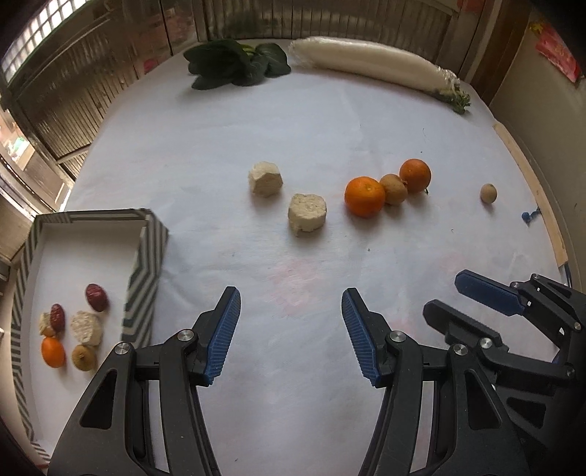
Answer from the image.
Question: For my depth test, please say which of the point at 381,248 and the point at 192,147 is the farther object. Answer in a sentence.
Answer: Of the two, the point at 381,248 and the point at 192,147, the farther is the point at 192,147.

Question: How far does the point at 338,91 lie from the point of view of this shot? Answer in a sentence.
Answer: Relative to the camera, the point at 338,91 sits at a depth of 268 millimetres.

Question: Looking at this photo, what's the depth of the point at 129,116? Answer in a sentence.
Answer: The point at 129,116 lies at roughly 259 millimetres from the camera.

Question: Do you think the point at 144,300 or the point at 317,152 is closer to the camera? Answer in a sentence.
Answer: Between the point at 144,300 and the point at 317,152, the lens is nearest to the point at 144,300.

